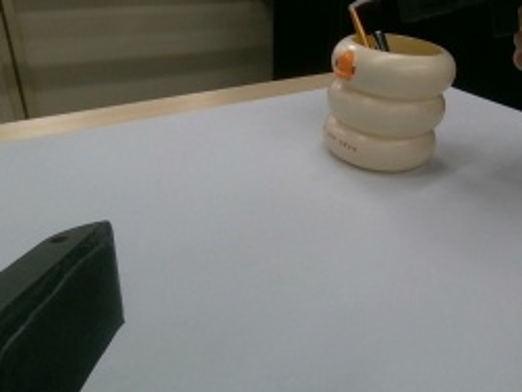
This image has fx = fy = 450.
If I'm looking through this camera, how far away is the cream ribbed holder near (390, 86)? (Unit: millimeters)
342 millimeters
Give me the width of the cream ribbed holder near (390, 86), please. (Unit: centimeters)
10 centimeters
